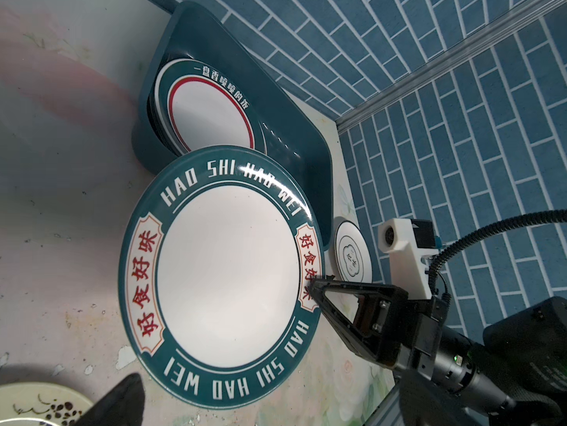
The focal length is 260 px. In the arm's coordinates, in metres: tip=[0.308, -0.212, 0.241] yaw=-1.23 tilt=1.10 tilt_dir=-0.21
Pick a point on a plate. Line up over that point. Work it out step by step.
Plate: at (222, 254)
Spot straight below the gripper: (152, 371)
Error right in the picture: about 0.038 m
Error up in the picture: about 0.074 m
Picture right, in the arm's axes = (cos(yaw), sin(yaw)) = (cos(-1.23), sin(-1.23)) = (0.334, -0.942)
Picture up, in the arm's axes = (-sin(yaw), cos(yaw)) = (0.942, 0.334)
Move = error right * picture right + error up * picture up = 0.038 * (0.334, -0.942) + 0.074 * (0.942, 0.334) = (0.082, -0.011) m
New position = tip + move = (0.308, -0.212) + (0.082, -0.011) = (0.390, -0.223) m
Distance to move = sqrt(0.082^2 + (-0.011)^2) = 0.083 m
Lined up to begin with (within 0.02 m)? 0.083 >= 0.02, so no
